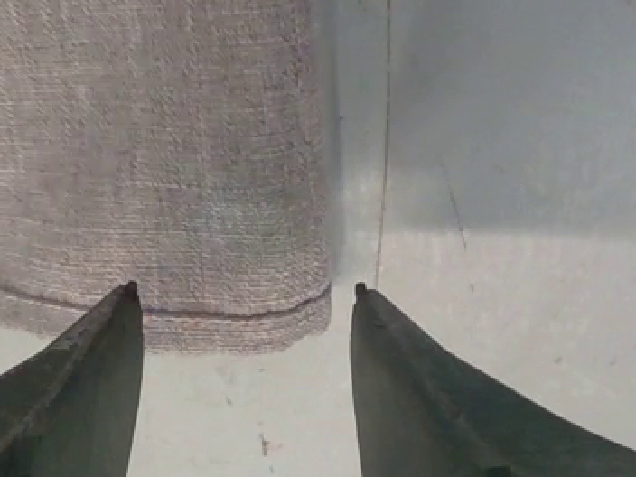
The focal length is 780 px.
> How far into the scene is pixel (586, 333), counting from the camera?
0.172 m.
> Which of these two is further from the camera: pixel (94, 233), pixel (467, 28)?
Pixel (94, 233).
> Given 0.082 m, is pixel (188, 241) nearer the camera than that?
No.
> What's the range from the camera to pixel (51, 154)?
0.171 m.
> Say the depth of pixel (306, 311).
0.180 m.
